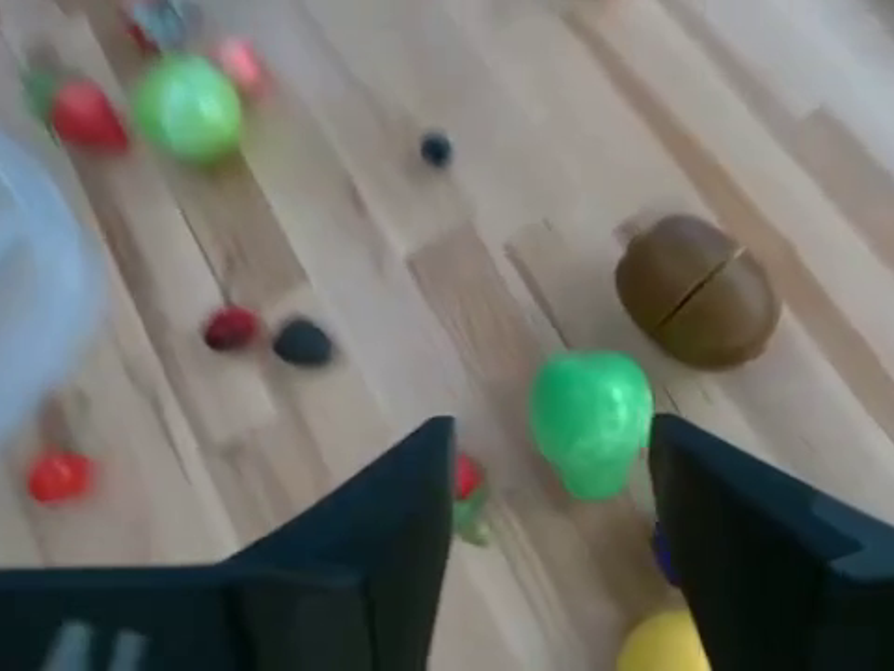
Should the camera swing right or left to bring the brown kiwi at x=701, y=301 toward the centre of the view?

right

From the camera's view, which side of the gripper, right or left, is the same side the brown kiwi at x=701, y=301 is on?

right

